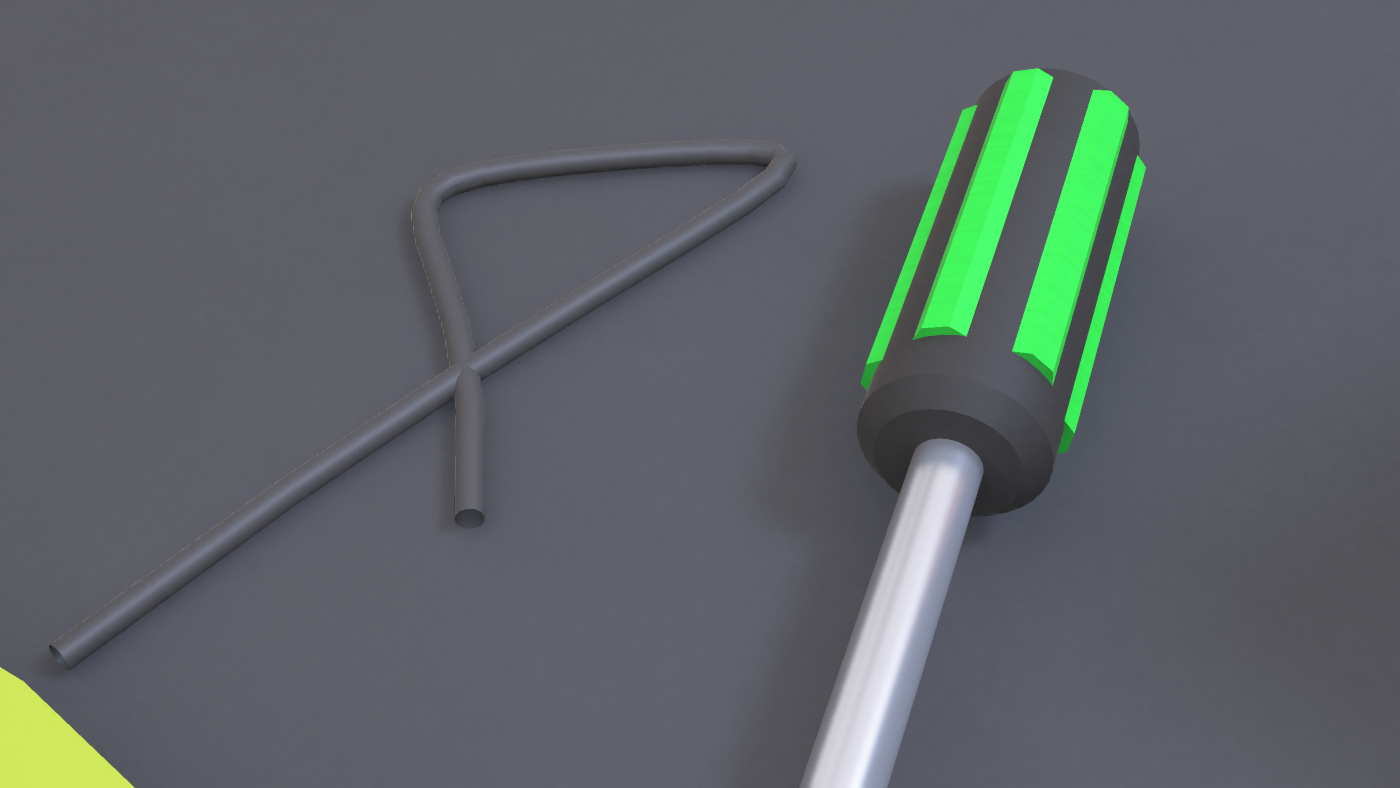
(1) The screwdriver near (978, 371): less than 5.6 inches from camera? (Y/N)
Solution: N
(2) I'd like the distance from the camera to the spot at (1141, 251). Tell me briefly.
Solution: 11.4 inches, roughly.
(3) how far away is the spot at (29, 415) from the camera in this shot
Tell me briefly.
Solution: Approximately 10.4 inches.
(4) Estimate the distance between the camera and the spot at (462, 357). Tell me briefly.
Solution: Around 10.5 inches.
